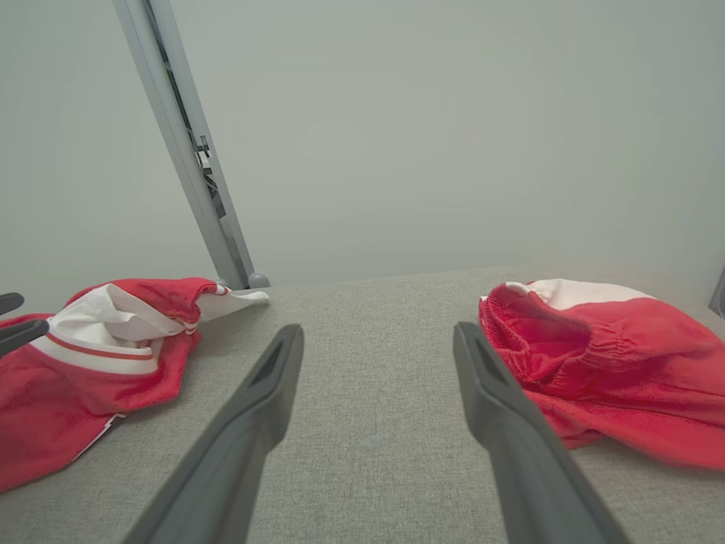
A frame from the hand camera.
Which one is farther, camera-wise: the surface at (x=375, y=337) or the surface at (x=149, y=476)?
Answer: the surface at (x=375, y=337)
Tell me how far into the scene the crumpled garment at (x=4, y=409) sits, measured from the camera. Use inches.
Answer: 8.8 inches
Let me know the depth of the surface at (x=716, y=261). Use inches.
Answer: 27.2 inches
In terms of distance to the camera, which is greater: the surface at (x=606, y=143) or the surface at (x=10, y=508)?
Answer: the surface at (x=606, y=143)
